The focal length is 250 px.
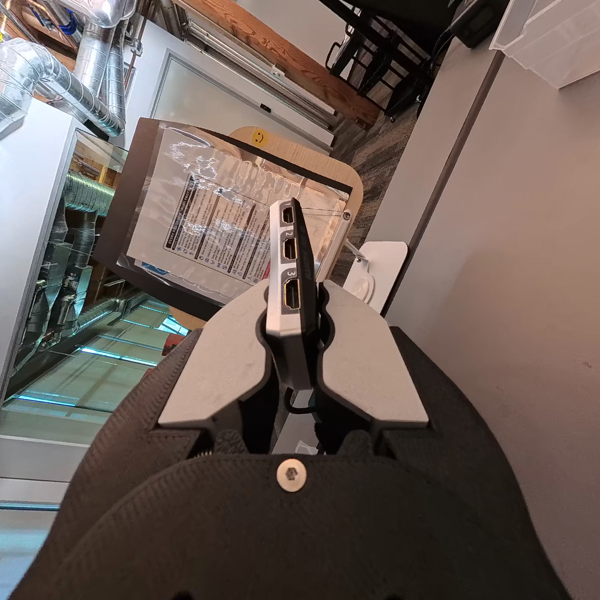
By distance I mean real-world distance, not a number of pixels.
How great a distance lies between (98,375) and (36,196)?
3.230 m

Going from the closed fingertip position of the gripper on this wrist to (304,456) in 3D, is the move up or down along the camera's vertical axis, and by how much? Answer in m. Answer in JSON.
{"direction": "down", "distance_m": 0.042}

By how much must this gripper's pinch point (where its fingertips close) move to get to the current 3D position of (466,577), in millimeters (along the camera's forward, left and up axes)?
(-106, -26, -51)

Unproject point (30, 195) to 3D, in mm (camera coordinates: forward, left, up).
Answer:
(2059, 2207, 852)

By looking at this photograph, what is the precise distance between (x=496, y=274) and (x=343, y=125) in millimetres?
4391

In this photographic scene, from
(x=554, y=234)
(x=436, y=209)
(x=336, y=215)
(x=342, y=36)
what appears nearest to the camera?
(x=554, y=234)

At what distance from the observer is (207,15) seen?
84.09 inches

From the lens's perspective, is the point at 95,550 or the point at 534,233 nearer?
the point at 95,550

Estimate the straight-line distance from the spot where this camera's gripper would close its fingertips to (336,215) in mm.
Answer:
276

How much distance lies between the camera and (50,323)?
3.384 metres

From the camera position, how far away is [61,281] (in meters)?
3.118

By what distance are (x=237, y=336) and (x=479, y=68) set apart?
0.628m

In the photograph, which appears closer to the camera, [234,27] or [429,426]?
[429,426]

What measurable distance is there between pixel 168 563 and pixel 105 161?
153.60 inches

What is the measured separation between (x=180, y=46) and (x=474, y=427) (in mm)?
4685

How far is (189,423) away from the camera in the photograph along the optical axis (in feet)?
0.207

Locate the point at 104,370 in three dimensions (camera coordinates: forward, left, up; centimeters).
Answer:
(435.5, 338.7, -122.5)

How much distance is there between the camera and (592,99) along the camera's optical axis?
261 millimetres

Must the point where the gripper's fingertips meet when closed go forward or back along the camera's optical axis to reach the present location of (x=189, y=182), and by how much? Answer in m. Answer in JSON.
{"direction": "forward", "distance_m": 0.249}

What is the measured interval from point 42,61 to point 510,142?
301.8 centimetres

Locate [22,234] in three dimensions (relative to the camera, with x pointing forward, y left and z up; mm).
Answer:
(2099, 2312, 548)

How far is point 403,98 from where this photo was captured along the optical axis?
2.000m

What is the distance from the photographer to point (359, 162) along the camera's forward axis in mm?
2726

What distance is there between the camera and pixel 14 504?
218.3cm

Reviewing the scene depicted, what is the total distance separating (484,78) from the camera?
412 mm

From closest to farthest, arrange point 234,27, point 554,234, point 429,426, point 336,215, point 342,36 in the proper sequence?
point 429,426, point 554,234, point 336,215, point 234,27, point 342,36
